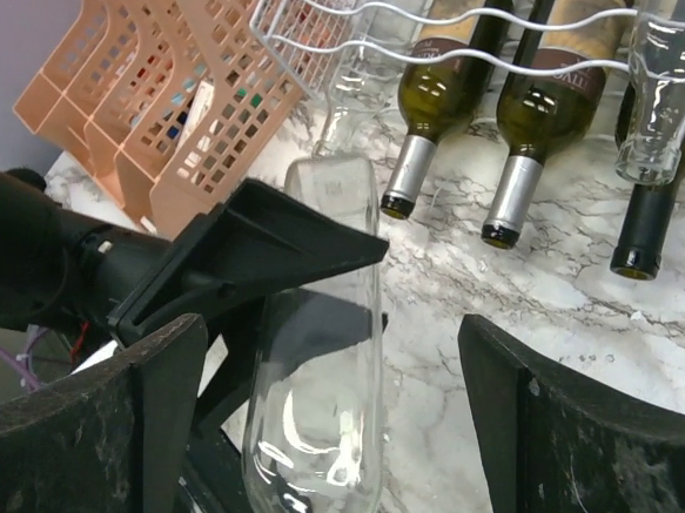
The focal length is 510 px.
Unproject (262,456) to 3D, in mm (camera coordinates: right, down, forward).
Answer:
(-32, 80, 203)

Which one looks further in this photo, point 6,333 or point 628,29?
point 6,333

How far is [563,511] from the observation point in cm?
7.6

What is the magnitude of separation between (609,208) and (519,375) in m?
0.360

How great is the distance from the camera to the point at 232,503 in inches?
18.29

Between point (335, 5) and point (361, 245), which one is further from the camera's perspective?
point (335, 5)

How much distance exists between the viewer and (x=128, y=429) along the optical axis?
0.097 metres

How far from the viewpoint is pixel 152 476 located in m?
0.108

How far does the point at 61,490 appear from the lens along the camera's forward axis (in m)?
0.075

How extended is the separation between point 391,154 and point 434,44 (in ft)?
0.379

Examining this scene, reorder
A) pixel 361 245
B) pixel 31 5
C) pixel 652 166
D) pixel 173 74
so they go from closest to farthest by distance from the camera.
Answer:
pixel 361 245 → pixel 652 166 → pixel 173 74 → pixel 31 5

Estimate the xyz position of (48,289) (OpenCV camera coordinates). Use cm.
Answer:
(-14.9, 1.7, 26.1)

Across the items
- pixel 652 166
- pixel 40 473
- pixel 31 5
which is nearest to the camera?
pixel 40 473

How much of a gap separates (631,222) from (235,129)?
0.389 m

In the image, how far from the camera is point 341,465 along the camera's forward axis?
7.66 inches

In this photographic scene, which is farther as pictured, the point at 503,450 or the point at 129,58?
the point at 129,58

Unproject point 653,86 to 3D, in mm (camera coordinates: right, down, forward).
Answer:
(173, -95, 277)

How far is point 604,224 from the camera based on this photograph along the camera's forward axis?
400 mm

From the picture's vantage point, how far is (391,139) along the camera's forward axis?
1.674 feet

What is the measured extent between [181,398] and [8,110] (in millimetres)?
770

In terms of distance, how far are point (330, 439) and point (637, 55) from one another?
0.905ft

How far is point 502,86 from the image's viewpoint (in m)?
0.440

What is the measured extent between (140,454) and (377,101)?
0.477 m
